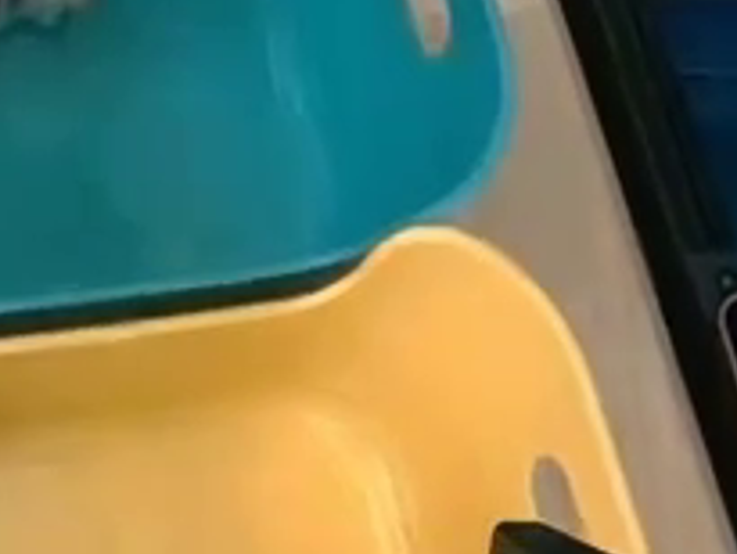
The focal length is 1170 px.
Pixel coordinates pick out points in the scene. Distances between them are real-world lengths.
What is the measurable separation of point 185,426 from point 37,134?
0.091m

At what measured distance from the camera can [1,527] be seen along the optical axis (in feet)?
0.868

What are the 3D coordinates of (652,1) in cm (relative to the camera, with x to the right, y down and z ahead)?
(8.4, -8.5, 40.2)

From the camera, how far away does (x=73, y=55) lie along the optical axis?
1.065 feet

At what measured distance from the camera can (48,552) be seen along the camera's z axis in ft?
0.875

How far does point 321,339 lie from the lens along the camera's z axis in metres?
0.280

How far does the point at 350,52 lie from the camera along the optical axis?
327 mm

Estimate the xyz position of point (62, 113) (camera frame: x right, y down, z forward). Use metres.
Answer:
(-0.085, -0.046, 0.317)

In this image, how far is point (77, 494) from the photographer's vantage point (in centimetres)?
27.5

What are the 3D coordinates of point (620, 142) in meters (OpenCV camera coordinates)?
(0.072, -0.040, 0.383)

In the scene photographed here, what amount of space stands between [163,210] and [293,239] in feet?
0.121

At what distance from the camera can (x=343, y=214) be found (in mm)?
332

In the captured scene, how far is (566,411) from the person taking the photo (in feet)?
0.823

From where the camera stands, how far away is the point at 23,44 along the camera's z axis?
32.0cm

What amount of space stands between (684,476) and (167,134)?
0.558 ft
